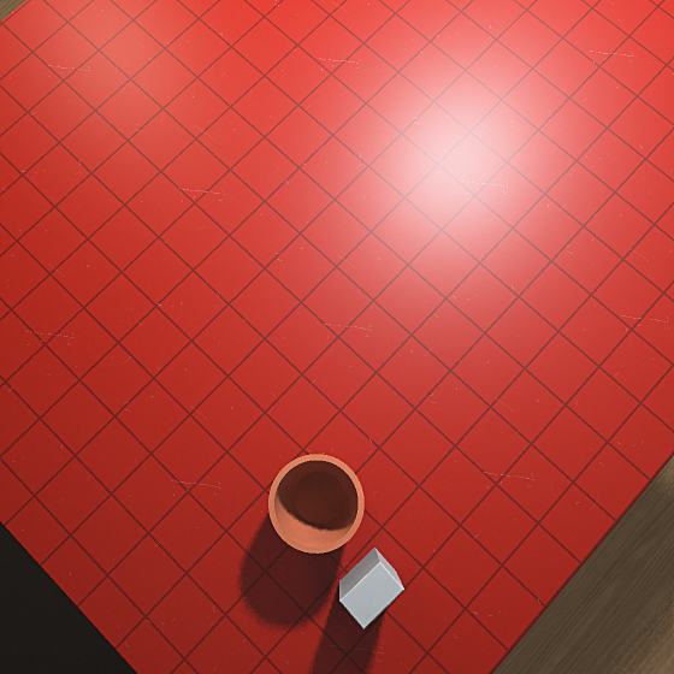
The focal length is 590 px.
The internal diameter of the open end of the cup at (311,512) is 0.06 m.
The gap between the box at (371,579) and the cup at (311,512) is 0.02 m.
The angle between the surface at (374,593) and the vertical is 90°.
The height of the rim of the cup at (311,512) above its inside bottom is 0.05 m.
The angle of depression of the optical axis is 79°.
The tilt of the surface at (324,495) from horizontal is 0°.
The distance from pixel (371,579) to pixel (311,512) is 0.08 m.
